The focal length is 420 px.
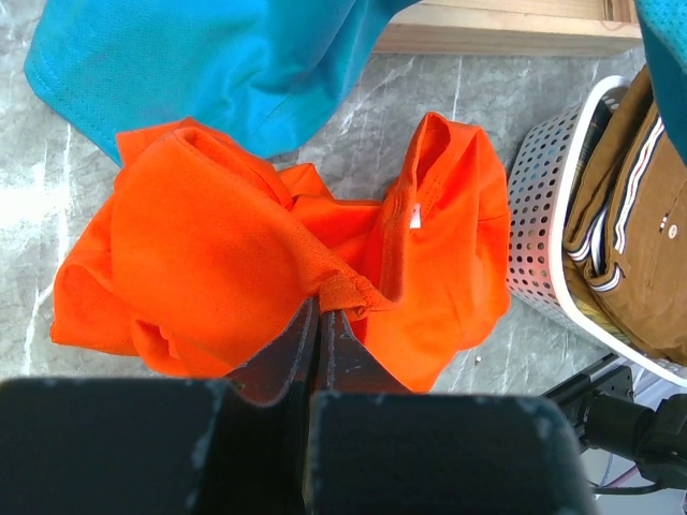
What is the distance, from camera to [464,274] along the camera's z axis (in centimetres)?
27.6

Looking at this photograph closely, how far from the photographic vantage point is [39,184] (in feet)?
0.768

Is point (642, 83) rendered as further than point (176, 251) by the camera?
Yes

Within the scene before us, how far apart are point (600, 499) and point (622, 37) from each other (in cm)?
56.1

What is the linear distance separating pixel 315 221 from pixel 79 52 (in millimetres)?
150

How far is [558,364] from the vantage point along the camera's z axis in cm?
48.9

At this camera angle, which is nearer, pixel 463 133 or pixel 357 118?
pixel 463 133

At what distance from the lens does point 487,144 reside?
0.290 metres

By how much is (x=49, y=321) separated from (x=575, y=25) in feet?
1.668

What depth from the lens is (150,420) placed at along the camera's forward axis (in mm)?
32

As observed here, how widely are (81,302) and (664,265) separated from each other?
509 millimetres

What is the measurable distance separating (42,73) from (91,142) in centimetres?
4.2

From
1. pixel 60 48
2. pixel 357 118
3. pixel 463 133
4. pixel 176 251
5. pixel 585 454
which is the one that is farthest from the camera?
pixel 585 454

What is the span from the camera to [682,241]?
43.4cm

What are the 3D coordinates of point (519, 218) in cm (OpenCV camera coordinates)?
(16.3, -3.9, 38.6)

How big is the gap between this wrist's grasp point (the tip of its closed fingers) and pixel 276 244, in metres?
0.031

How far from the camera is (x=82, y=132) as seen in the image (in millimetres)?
240

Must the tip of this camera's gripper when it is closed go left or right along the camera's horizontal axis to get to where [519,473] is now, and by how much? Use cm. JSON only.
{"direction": "right", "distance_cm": 1.8}

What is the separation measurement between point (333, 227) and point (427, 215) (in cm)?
6.4

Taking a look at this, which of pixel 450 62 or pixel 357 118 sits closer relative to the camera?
pixel 357 118

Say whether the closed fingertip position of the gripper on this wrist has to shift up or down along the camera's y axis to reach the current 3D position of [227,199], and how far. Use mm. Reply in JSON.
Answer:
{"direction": "up", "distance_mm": 41}

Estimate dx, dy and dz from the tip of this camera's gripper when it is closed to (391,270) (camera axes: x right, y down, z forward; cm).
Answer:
(2.7, -1.3, 2.8)

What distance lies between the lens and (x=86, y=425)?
0.104 feet

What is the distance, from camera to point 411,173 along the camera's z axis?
229 mm

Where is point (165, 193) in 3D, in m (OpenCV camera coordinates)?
(-0.070, -0.026, 0.166)

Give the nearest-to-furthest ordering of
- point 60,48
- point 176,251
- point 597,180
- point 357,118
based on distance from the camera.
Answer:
point 176,251
point 60,48
point 357,118
point 597,180

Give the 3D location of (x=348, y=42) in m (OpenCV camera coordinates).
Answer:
(0.004, -0.120, 0.230)
